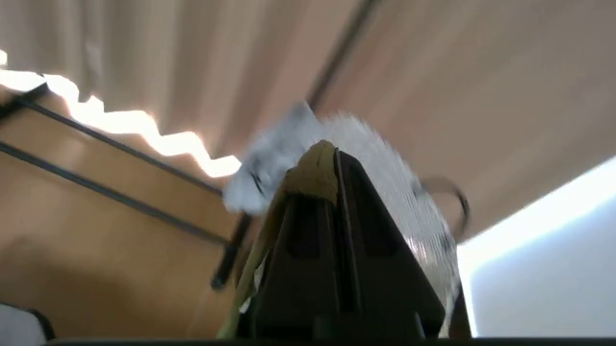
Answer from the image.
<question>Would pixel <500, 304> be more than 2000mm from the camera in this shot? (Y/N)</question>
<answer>N</answer>
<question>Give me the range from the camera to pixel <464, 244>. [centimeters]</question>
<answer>about 122.9cm</answer>
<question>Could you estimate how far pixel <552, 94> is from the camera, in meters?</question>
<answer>about 0.745m</answer>
